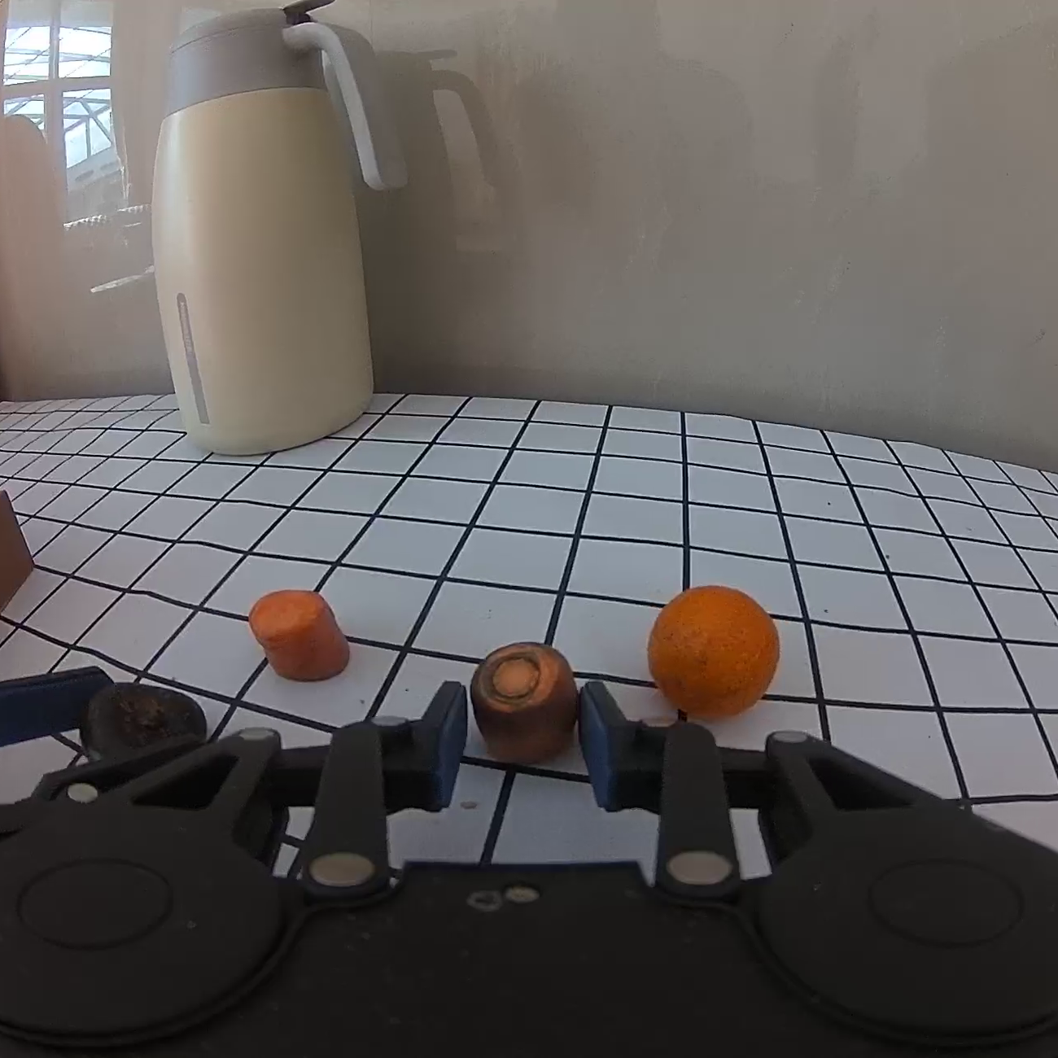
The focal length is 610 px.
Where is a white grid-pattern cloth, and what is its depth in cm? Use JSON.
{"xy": [983, 626], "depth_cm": 20.1}
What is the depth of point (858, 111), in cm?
26.1
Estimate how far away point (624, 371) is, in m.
0.40
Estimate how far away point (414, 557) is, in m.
0.25
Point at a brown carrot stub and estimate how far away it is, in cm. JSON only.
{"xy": [295, 626], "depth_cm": 18.0}
